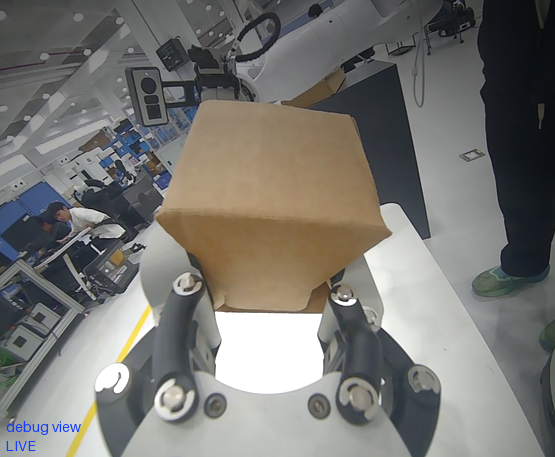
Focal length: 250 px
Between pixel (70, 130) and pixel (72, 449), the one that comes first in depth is pixel (72, 449).
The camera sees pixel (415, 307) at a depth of 1.4 ft.
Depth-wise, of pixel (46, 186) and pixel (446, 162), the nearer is pixel (446, 162).
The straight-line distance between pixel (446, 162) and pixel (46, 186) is 26.8 ft.
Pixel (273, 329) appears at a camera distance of 1.7 ft.
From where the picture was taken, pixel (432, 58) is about 12.9 ft away.
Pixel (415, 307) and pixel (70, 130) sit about 27.9 ft from each other.
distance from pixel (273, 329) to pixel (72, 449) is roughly 6.2 ft
